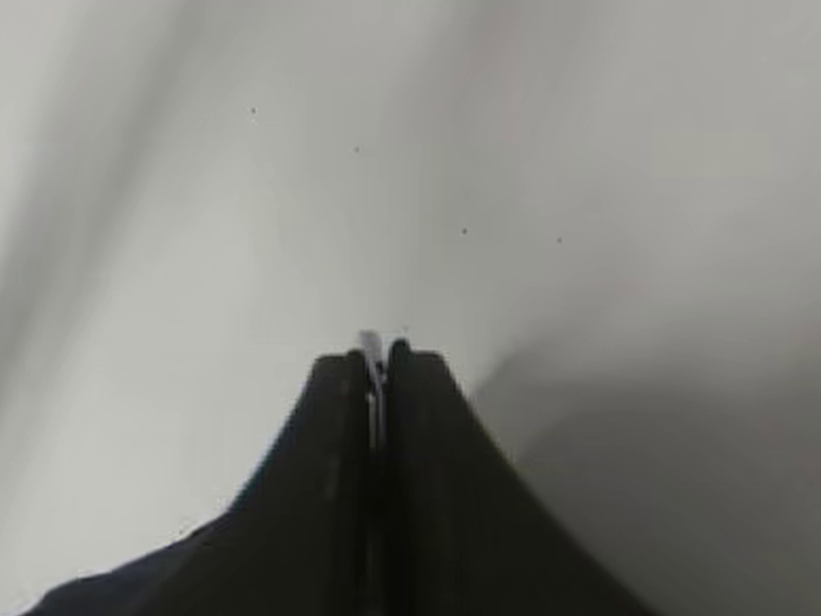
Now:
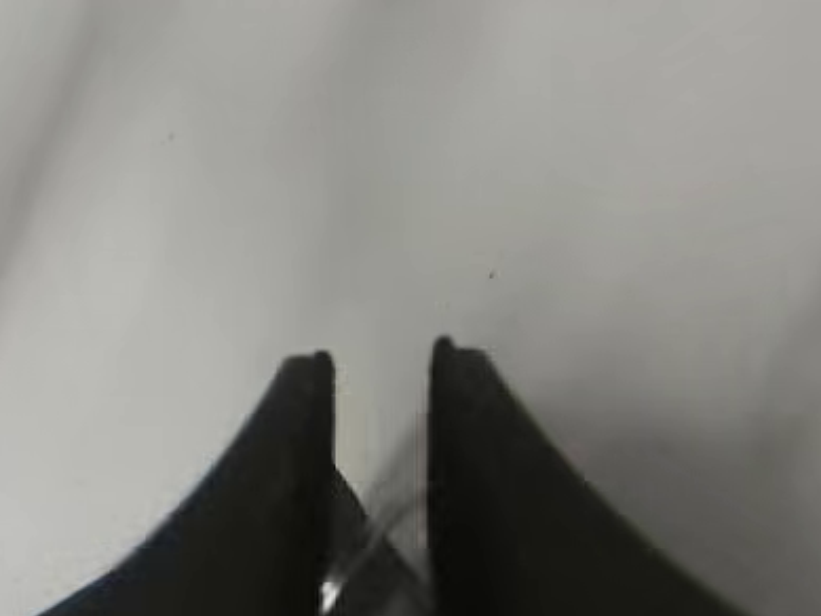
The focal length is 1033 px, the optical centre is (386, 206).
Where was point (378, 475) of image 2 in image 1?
hidden
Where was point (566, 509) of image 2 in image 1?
on the gripper
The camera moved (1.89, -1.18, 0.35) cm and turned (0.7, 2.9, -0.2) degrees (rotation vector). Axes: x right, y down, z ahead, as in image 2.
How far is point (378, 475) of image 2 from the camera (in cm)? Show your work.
Same point in image 1: hidden, so can't triangulate
Depth ≈ 27.3 cm
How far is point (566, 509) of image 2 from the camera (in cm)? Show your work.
Same point in image 1: it moves with the camera, so can't triangulate
Depth ≈ 8.4 cm
